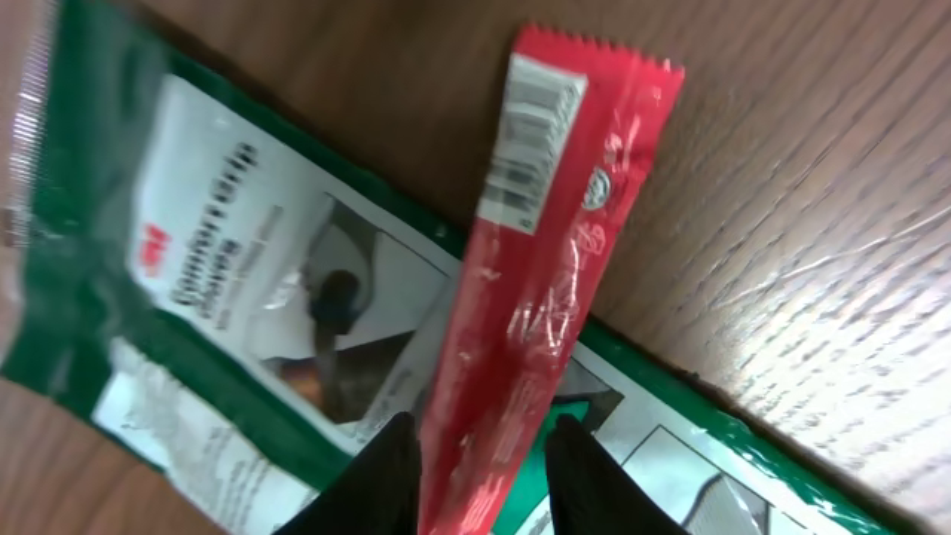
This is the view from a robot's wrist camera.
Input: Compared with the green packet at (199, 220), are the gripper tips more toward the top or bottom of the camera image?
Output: Bottom.
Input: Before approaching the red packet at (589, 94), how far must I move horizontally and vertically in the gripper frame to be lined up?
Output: Right: 0.9 inches and up: 2.4 inches.
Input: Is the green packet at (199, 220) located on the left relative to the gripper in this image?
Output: Yep.
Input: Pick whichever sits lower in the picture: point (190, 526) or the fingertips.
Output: Point (190, 526).
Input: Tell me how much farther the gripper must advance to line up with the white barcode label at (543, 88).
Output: Approximately 1.1 inches.
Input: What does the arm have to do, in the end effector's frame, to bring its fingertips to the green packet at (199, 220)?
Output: Left: 2.8 inches, up: 1.1 inches and forward: 1.8 inches.
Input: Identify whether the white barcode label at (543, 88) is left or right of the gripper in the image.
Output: Right.
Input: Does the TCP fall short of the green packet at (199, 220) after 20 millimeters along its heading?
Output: Yep.
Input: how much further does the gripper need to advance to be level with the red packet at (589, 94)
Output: Approximately 1.0 inches.
